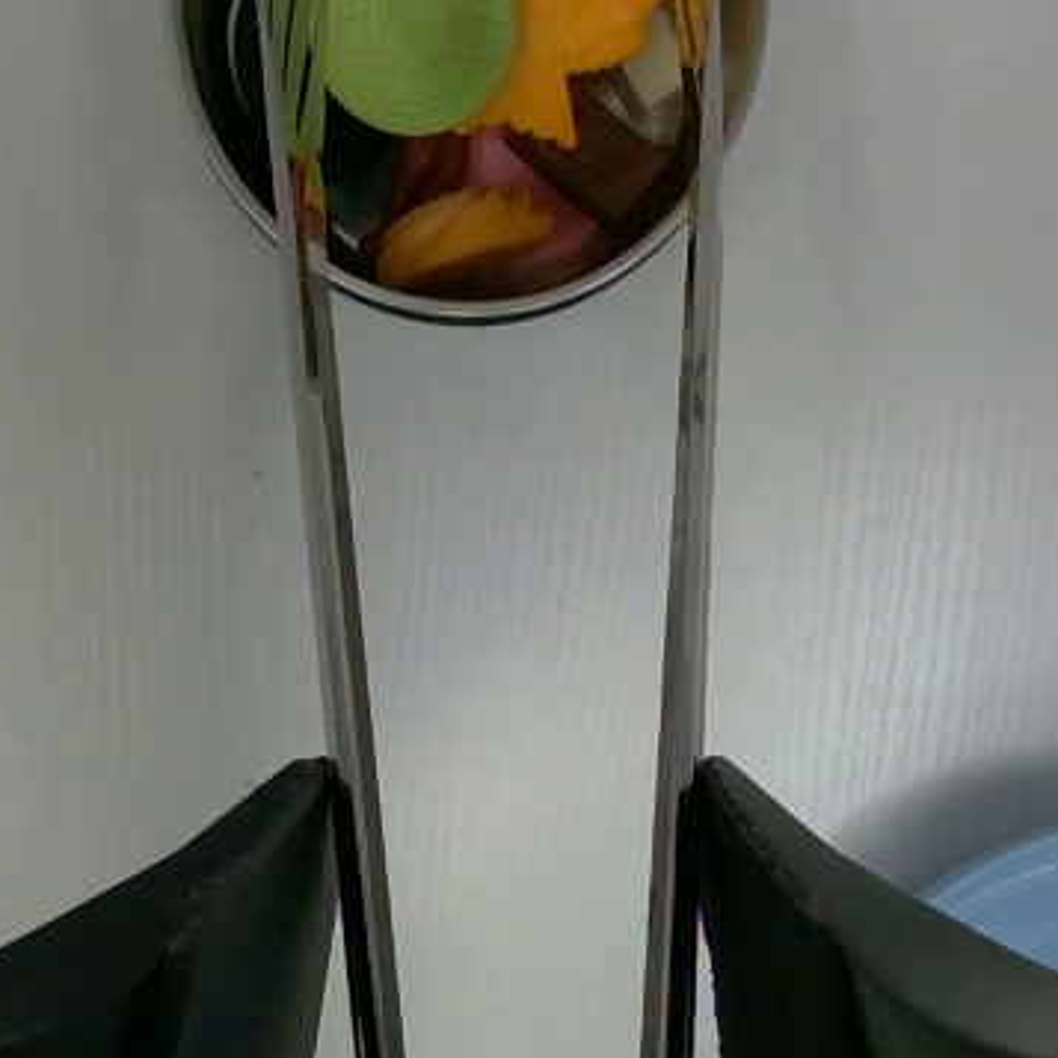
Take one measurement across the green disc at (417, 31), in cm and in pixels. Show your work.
Real span ≈ 4.1 cm
Opposite edges: (324, 31), (517, 31)
Span in pixels = 517 - 324 = 193 px
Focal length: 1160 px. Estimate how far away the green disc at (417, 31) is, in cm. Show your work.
Depth = focal length * real span / span in pixels = 1160 * 4.1 / 193 = 24.6 cm
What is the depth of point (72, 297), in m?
0.296
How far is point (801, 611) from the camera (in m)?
0.320
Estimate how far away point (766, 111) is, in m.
0.291
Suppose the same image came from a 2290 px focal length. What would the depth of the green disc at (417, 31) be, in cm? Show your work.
Depth = focal length * real span / span in pixels = 2290 * 4.1 / 193 = 48.6 cm
